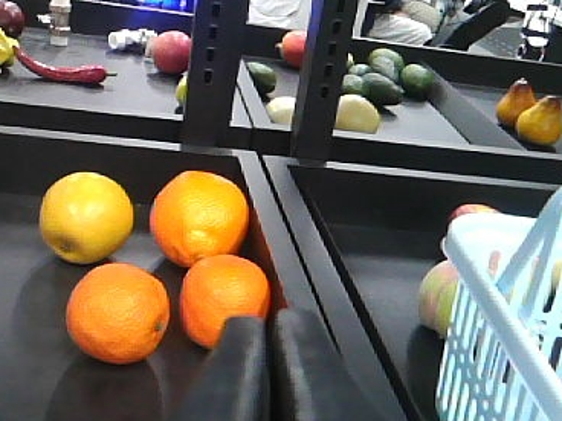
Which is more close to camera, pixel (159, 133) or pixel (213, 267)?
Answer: Pixel (213, 267).
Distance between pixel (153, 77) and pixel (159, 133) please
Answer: 456 millimetres.
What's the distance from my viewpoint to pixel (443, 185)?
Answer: 895 millimetres.
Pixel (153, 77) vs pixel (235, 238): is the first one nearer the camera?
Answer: No.
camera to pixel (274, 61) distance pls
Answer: 1592 millimetres.
